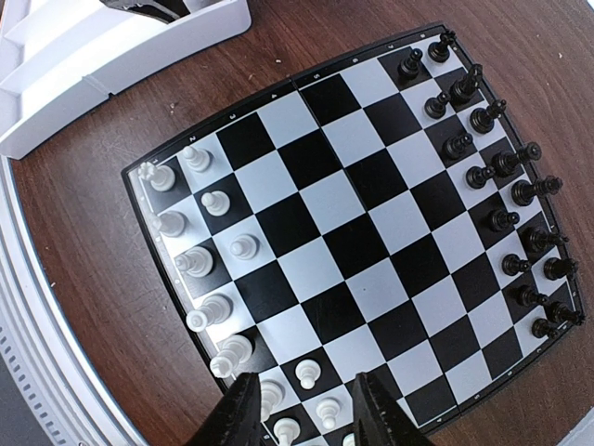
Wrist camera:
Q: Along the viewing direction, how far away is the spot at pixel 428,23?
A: 224 millimetres
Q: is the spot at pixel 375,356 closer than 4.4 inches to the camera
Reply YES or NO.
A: NO
